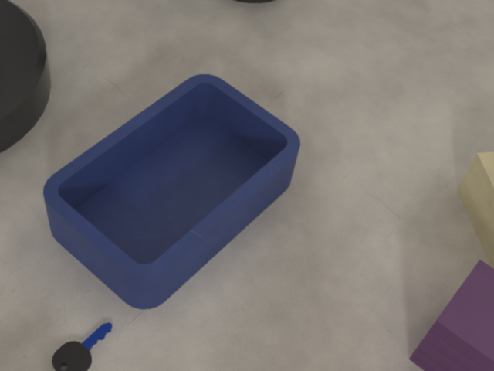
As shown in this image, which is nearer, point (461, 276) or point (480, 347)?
point (480, 347)

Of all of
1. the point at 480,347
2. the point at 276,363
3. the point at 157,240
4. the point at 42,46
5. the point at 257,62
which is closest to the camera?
the point at 480,347

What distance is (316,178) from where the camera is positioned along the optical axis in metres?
0.455

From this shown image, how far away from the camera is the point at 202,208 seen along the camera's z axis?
1.403 feet

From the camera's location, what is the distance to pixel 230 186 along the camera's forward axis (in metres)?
0.440

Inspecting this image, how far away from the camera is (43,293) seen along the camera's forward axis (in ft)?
1.268

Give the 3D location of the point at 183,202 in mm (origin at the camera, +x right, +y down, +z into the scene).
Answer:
(-38, 10, 429)

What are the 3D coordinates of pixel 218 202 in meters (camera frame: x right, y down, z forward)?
(-0.017, 0.010, 0.432)

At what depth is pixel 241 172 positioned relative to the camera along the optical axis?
17.61 inches

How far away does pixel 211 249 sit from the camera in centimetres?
40.1

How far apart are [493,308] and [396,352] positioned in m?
0.060

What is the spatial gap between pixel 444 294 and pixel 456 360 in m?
0.061

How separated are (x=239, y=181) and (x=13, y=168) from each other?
13.9 centimetres

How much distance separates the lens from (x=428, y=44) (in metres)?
0.545

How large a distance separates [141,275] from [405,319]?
152 millimetres

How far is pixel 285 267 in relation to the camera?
0.413 metres

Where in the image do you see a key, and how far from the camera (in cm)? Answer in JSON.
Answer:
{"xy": [79, 351], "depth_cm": 36.6}

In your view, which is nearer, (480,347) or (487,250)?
(480,347)
